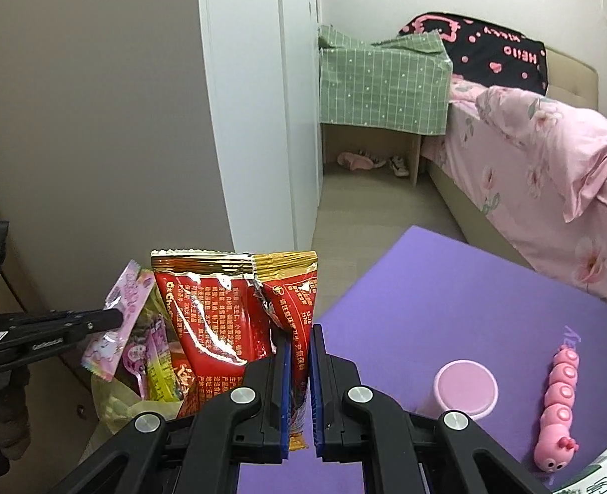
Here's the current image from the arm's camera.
Where along the depth axis is the spot at (532, 203), counting from the camera, in cm? Answer: 68.9cm.
I'd like the distance from the camera to the spot at (404, 296). Give it in cm. Answer: 34.4cm.
What depth does the camera see the spot at (452, 289) at, in cm? Answer: 34.4cm.
